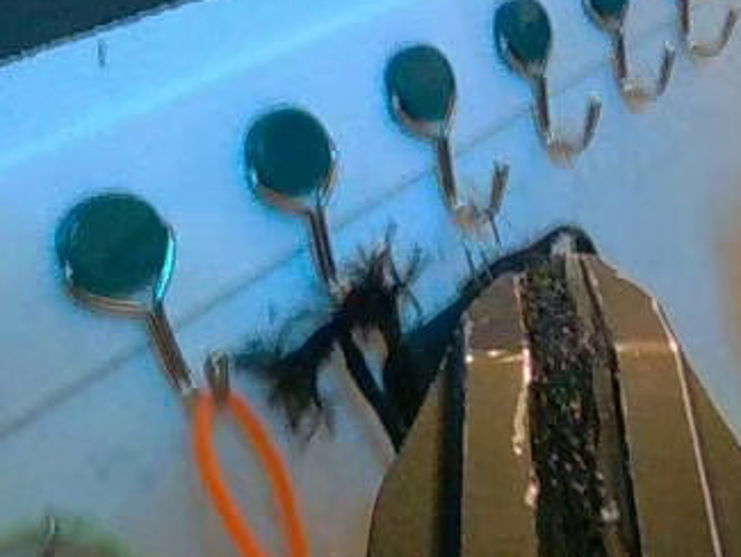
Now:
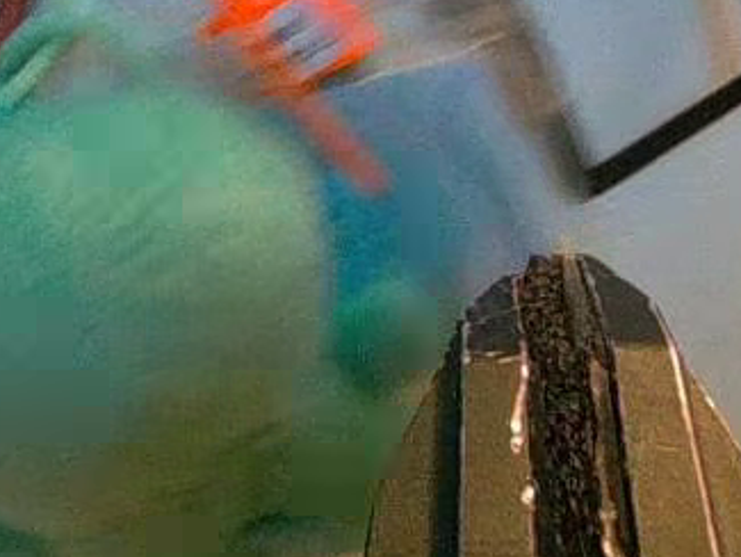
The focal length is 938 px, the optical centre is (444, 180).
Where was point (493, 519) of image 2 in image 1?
on the gripper
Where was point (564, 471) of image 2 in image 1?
on the gripper
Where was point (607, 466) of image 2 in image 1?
on the gripper
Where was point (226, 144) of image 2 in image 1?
out of view
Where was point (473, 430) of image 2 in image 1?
on the gripper
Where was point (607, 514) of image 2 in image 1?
on the gripper
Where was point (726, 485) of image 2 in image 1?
on the gripper
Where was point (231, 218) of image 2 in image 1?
out of view
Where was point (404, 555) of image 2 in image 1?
on the gripper
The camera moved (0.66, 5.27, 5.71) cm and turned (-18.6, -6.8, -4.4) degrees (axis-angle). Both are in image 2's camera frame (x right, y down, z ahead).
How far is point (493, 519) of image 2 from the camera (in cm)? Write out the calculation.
Same point in image 1: it moves with the camera, so can't triangulate
Estimated depth ≈ 7.0 cm
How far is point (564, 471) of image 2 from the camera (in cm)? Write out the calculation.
Same point in image 1: it moves with the camera, so can't triangulate
Estimated depth ≈ 7.4 cm
